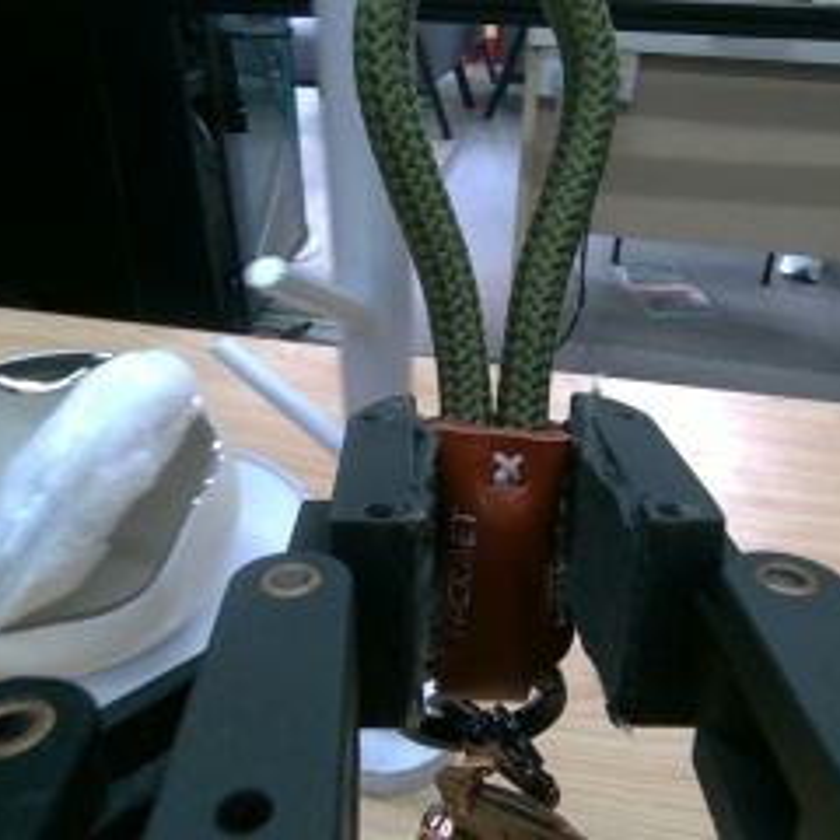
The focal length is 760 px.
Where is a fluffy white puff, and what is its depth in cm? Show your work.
Position in the image: (92, 460)
Edges: (14, 456), (111, 531)
Span in the image = sqrt((111 - 14)^2 + (531 - 456)^2) = 123 px
True span: about 3.8 cm
Distance from the camera = focal length * true span / span in the image = 760 * 3.8 / 123 = 23.5 cm
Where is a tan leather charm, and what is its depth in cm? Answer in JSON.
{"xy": [502, 628], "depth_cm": 9.3}
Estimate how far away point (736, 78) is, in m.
1.34
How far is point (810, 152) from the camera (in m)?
1.39
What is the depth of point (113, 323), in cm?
57.3
